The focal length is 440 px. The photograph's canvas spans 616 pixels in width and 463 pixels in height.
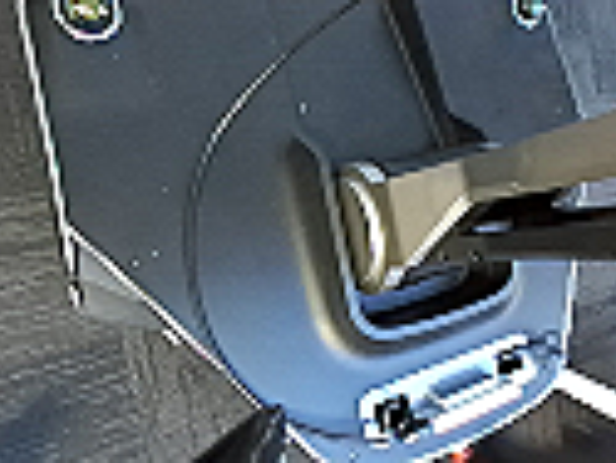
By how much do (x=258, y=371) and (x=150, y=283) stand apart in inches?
4.84

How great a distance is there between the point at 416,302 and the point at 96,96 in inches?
14.96

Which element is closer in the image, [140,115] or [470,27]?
[140,115]

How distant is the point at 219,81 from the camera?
1.454 feet

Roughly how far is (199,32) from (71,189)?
0.641 feet

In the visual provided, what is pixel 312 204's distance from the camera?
1.405ft

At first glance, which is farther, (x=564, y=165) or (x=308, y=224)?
(x=308, y=224)

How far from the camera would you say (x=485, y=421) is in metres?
0.45

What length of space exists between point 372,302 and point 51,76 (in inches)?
14.44

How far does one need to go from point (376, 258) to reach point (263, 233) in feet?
0.38

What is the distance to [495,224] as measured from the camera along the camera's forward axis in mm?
333

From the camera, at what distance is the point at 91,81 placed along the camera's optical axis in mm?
404

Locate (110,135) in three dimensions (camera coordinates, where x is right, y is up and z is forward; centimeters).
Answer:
(-17.1, 8.4, 40.1)

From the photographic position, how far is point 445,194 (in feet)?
1.00

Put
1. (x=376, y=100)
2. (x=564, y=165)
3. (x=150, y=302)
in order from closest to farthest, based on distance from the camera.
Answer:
(x=564, y=165) < (x=150, y=302) < (x=376, y=100)

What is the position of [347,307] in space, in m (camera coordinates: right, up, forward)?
(0.038, -0.072, 0.414)

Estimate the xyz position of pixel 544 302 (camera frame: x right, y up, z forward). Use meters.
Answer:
(0.290, -0.088, 0.519)

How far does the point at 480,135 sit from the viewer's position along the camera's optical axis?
0.51 metres

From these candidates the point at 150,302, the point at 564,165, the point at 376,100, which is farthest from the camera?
the point at 376,100

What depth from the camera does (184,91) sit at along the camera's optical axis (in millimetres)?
430

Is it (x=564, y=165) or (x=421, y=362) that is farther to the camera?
(x=421, y=362)

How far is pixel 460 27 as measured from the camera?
561 mm

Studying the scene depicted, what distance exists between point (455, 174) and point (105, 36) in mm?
331
